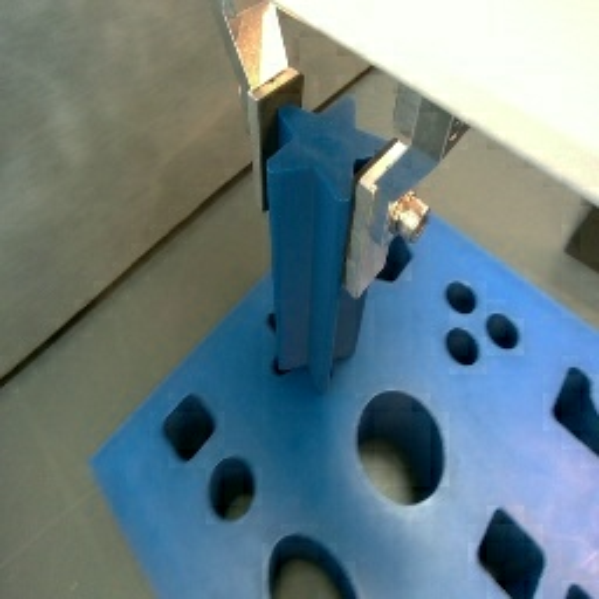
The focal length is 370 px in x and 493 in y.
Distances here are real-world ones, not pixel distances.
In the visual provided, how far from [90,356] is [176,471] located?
12.9 cm

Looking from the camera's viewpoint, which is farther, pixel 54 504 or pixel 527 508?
pixel 54 504

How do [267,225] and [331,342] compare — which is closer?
[331,342]

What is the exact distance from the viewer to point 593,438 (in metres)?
0.191

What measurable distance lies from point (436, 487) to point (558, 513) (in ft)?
0.172

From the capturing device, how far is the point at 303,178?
0.124m

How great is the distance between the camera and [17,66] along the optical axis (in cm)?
24.9

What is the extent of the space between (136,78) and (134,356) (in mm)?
167

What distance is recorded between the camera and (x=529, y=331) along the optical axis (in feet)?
0.680

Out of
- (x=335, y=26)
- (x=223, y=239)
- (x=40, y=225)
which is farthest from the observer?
(x=223, y=239)

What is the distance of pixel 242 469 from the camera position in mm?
185

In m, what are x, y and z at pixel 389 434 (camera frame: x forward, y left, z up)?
(0.215, -0.057, -0.058)

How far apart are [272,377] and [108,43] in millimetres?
238

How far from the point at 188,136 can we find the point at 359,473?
0.831 ft

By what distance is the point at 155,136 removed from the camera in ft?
0.990

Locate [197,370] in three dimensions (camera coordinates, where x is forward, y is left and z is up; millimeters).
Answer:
(199, 51, -28)

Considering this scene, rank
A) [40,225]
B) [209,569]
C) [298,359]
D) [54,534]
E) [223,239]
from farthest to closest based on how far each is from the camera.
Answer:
[223,239] > [40,225] > [54,534] > [298,359] > [209,569]

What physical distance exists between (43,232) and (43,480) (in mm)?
128

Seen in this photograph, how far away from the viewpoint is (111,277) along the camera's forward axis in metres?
0.287

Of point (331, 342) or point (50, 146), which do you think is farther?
point (50, 146)

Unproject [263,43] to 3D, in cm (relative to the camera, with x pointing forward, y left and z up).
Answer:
(12.3, 1.0, 6.6)

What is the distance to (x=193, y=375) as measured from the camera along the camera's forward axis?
198 millimetres

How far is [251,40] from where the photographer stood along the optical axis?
12.1 cm
